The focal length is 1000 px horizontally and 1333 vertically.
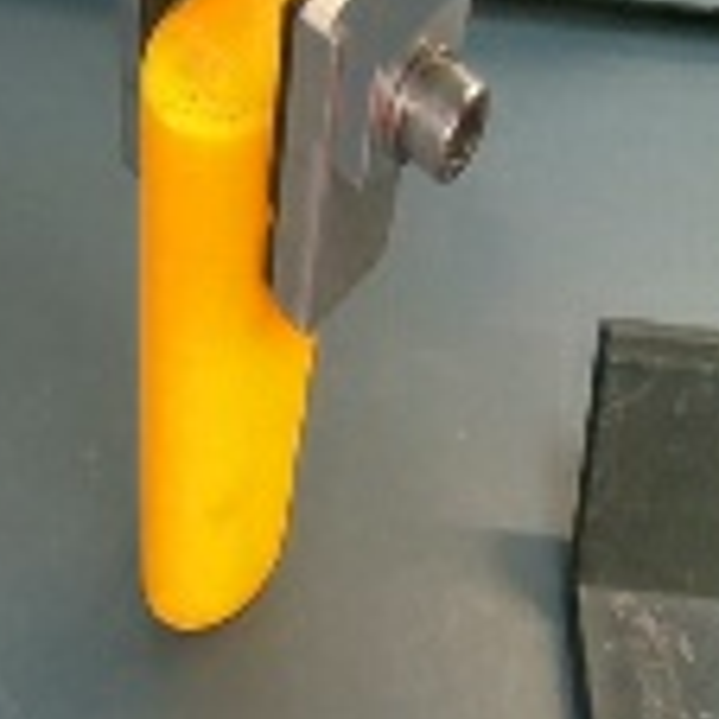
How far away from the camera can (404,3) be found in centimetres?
10.9

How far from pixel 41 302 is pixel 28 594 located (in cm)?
6.1

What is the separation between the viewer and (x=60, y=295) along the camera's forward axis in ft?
0.776

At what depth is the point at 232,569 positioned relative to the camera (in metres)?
0.185

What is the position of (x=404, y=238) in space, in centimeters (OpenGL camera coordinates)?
(1.1, 2.3, -26.3)

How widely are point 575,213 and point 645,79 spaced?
0.051 m

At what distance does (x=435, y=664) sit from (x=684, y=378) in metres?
0.064

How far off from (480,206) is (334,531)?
0.088 meters

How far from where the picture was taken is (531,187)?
0.279 metres

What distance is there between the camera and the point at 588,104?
29.8 centimetres

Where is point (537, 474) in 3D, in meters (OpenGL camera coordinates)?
(0.039, -0.019, -0.233)

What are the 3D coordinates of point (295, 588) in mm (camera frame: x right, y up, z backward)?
(-14, -36, -209)

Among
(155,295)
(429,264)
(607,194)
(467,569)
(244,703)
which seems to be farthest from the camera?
(607,194)

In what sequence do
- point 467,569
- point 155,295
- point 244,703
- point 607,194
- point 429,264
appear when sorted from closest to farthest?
point 155,295, point 244,703, point 467,569, point 429,264, point 607,194

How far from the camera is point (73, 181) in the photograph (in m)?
0.256

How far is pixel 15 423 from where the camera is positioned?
0.217 m

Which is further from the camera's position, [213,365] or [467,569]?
[467,569]

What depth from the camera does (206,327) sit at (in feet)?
0.490

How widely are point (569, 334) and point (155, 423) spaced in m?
0.123

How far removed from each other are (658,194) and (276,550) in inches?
5.55

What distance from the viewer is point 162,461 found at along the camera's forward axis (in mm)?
170

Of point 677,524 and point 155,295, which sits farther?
point 677,524

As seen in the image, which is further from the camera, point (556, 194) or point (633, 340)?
point (556, 194)
